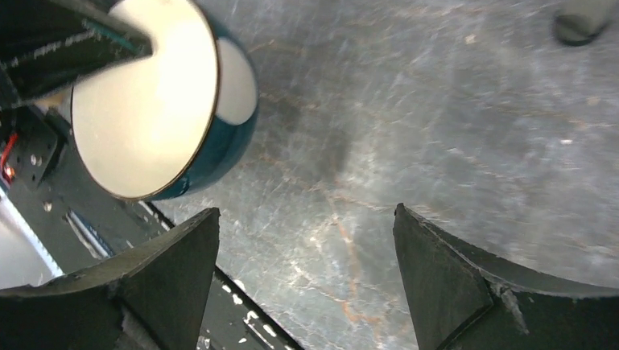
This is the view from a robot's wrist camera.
The distance between the lens and the spot at (305, 72) is 0.254m.
The spot at (376, 107) lies at a distance from the spot at (376, 339) of about 0.148m.
The depth at the spot at (411, 60) is 0.223m.
Of the pair the spot at (224, 9) and the spot at (356, 154), the one farther out is the spot at (224, 9).
Along the camera's viewing axis, the spot at (376, 107) is 0.229m out.
The spot at (224, 9) and the spot at (356, 154) sit about 0.175m from each other.
Weighing the spot at (220, 224) against the spot at (376, 339) for camera distance, the nearer is the spot at (376, 339).
